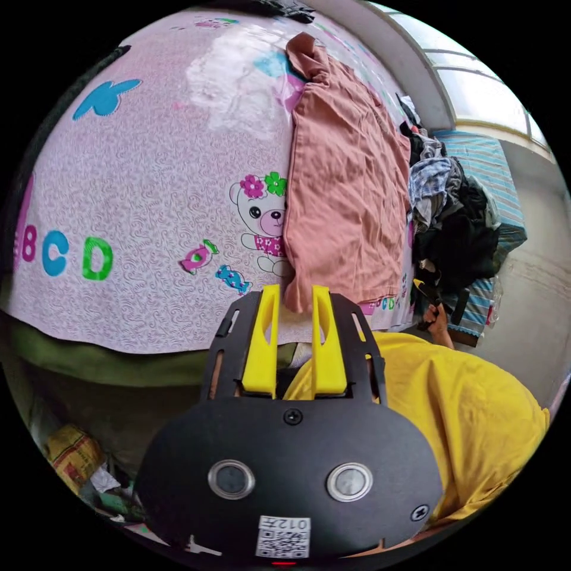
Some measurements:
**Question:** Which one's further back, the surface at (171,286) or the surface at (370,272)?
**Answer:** surface at (370,272)

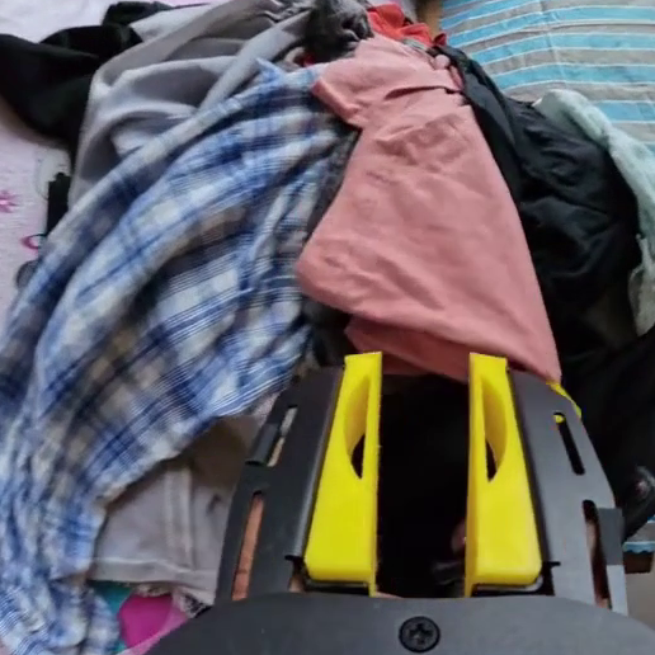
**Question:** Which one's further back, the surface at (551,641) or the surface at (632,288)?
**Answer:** surface at (632,288)

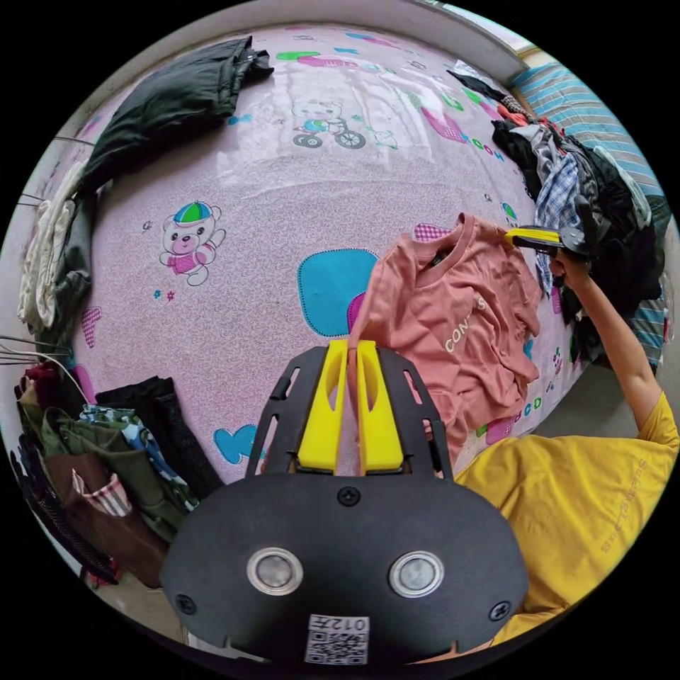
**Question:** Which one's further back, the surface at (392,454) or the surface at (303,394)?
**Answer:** surface at (303,394)

